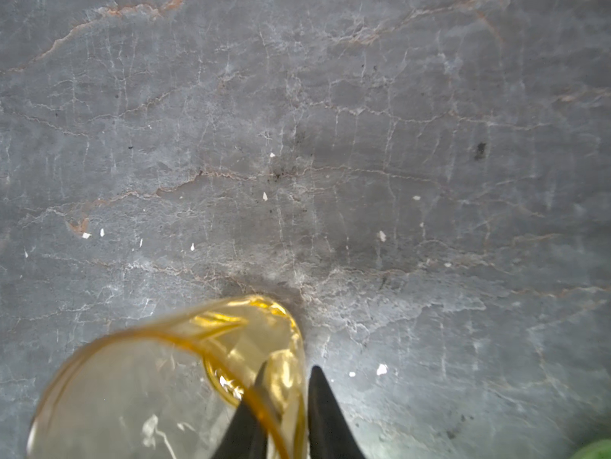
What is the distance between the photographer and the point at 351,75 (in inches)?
6.01

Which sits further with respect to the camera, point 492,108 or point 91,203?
point 91,203

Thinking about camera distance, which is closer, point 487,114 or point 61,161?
point 487,114

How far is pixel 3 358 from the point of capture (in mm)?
185

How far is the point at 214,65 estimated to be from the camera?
165mm

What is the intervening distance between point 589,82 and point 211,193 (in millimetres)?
207

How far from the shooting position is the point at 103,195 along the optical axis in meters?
0.17

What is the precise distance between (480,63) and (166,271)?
21.7cm

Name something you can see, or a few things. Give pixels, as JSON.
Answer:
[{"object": "short orange-yellow glass", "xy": [160, 382]}]

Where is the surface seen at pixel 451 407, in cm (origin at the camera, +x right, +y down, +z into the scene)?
(7.6, 8.8, 14.1)

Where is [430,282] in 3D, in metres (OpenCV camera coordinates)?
(0.067, 0.027, 0.144)

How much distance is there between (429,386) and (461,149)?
0.12m

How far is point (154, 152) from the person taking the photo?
170 mm

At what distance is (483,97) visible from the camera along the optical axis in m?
0.14

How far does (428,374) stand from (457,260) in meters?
0.06

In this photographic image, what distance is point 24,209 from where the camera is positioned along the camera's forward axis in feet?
0.61

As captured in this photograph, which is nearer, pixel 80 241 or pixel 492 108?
pixel 492 108

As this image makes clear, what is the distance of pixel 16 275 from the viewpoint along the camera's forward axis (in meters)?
0.18
